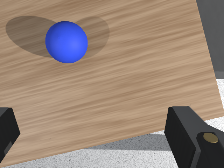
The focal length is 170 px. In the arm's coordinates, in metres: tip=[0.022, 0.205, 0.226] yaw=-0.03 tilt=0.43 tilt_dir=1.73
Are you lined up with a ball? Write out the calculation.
Ball: at (66, 42)
Spot straight below the gripper: (116, 90)
Offset right in the image ≈ -0.066 m
Offset up in the image ≈ 0.074 m
Image right, in the arm's axes = (cos(yaw), sin(yaw)) = (cos(-0.03), sin(-0.03)) = (1.000, -0.030)
Image up, in the arm's axes = (-sin(yaw), cos(yaw)) = (0.030, 1.000)
Move = offset right × image right + offset up × image up = -0.066 × (1.000, -0.030) + 0.074 × (0.030, 1.000) = (-0.064, 0.076) m
Target = tip + move = (0.022, 0.205) + (-0.064, 0.076) = (-0.042, 0.281) m
Distance to move = √((-0.064)² + 0.076²) = 0.099 m
Lined up (within 0.02 m)? 0.099 ≥ 0.02, so no
